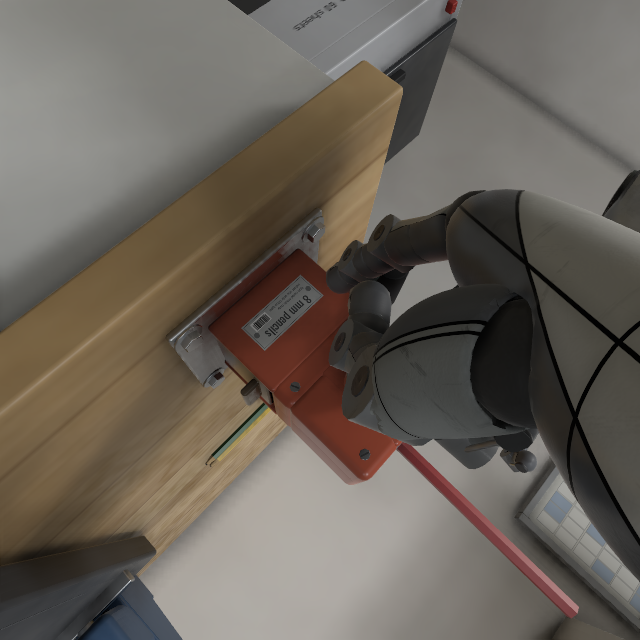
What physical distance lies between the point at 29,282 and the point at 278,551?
0.685 metres

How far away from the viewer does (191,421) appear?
0.371 m

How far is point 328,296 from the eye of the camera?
0.260 meters

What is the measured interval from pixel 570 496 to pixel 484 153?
0.752 m

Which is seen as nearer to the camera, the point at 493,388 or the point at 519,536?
the point at 493,388

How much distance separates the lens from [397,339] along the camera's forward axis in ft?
0.334

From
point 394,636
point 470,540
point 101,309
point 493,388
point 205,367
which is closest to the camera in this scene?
point 493,388

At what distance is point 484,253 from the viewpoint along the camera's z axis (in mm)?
102

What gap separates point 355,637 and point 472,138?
104.6cm

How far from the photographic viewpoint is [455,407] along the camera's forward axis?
3.56 inches

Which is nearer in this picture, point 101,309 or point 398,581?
point 101,309

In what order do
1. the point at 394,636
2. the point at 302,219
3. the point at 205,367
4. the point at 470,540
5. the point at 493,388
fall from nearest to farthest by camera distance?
the point at 493,388 → the point at 302,219 → the point at 205,367 → the point at 394,636 → the point at 470,540

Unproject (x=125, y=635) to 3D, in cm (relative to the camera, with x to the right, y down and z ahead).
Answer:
(-15.8, 25.7, 38.3)

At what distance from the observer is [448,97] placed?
3.796 feet

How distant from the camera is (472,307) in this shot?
87 millimetres

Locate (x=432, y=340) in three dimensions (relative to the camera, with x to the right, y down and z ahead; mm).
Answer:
(22, 4, 91)

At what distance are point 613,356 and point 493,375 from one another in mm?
22

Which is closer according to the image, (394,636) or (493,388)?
(493,388)

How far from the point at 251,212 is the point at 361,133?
7.7 cm

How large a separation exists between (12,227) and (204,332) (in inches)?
4.17

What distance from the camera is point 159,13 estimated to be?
291 millimetres

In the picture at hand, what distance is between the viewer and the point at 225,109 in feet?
0.874

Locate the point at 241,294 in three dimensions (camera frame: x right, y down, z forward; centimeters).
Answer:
(-4.3, -1.4, 25.7)
